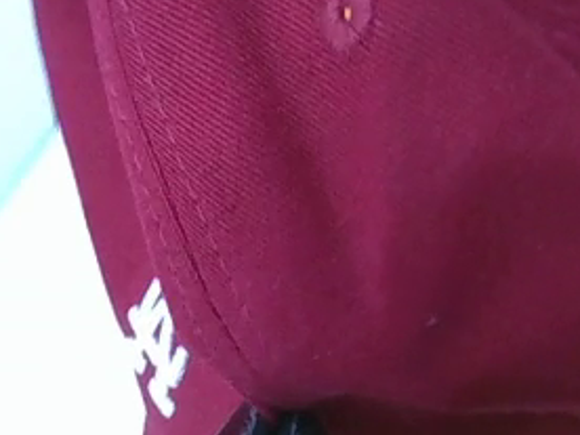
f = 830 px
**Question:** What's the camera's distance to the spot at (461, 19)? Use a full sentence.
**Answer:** From the viewpoint of this photo, the spot at (461, 19) is 114 millimeters away.

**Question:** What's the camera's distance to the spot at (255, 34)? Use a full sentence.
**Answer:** From the viewpoint of this photo, the spot at (255, 34) is 115 millimeters away.

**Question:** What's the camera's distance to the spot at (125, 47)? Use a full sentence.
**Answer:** From the viewpoint of this photo, the spot at (125, 47) is 120 millimeters away.

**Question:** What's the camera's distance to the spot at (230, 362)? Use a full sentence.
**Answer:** From the viewpoint of this photo, the spot at (230, 362) is 119 millimeters away.

